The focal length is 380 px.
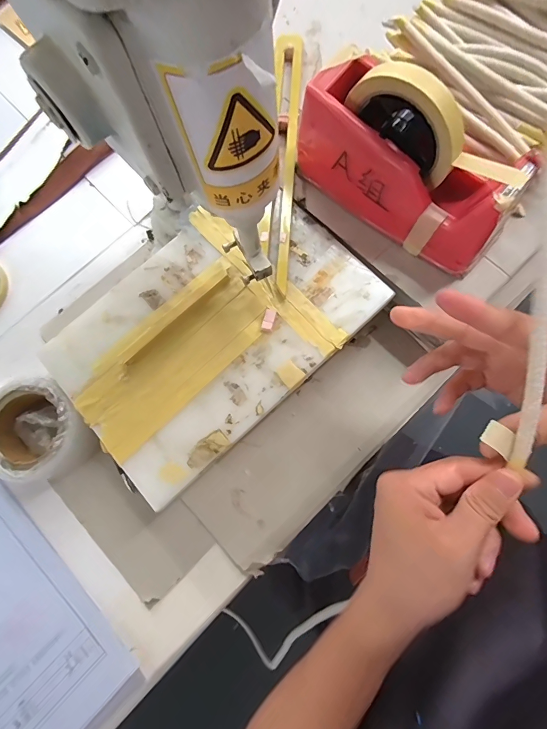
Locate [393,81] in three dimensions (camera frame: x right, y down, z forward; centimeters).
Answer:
(8.6, -20.3, 27.2)

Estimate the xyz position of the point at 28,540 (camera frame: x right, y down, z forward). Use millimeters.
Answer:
(-252, 182, 391)

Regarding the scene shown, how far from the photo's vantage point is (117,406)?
1.176ft

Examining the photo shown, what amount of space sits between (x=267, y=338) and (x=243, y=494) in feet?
0.538

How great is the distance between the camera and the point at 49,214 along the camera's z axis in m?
0.471

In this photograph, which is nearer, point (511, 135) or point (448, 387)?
point (448, 387)

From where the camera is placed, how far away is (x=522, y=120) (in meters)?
0.329

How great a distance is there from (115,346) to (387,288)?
268mm

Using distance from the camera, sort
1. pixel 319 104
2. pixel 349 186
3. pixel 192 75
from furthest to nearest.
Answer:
pixel 349 186 > pixel 319 104 > pixel 192 75

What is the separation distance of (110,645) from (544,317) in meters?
0.455

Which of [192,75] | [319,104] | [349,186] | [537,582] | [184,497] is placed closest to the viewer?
[192,75]

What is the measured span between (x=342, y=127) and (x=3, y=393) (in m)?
0.403

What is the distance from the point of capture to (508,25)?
1.108ft

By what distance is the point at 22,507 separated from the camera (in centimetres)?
40.0

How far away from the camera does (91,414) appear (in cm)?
35.6

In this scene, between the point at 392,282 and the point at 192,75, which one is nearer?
the point at 192,75

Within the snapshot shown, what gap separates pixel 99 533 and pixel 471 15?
0.616 m

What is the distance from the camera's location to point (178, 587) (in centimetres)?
37.6

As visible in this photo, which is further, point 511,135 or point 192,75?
point 511,135

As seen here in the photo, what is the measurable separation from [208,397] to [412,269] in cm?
23.2

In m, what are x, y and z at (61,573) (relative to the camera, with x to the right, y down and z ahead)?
(-0.214, 0.211, 0.383)

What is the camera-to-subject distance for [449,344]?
28.0cm

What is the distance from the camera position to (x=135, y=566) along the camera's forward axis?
1.245 ft
